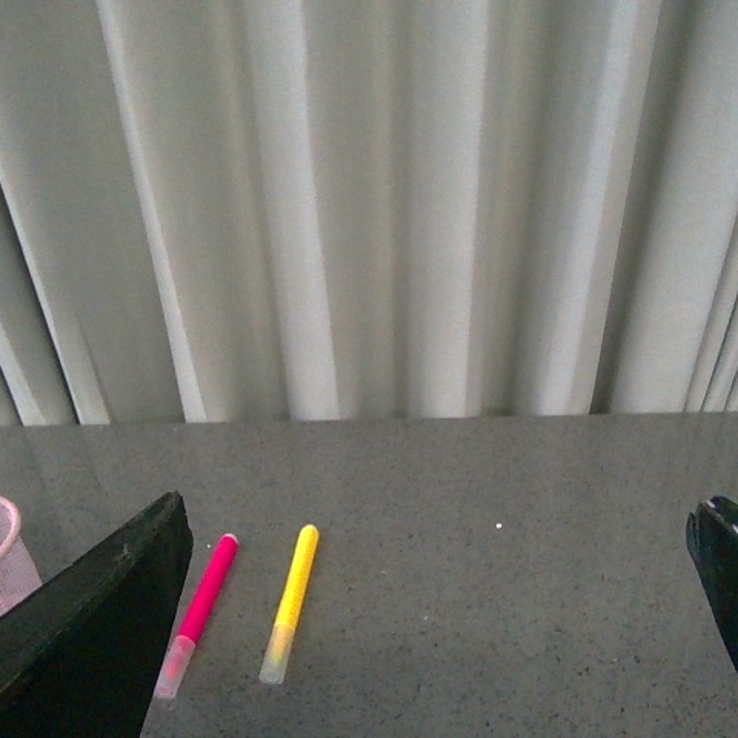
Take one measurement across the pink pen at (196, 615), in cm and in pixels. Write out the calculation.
Actual size ≈ 13.1 cm
Endpoints: (161, 697), (232, 535)
Size in the image = √((232 - 161)² + (697 - 535)²) = 177 px
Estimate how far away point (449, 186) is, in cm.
54.7
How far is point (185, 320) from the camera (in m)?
0.599
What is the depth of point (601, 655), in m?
0.398
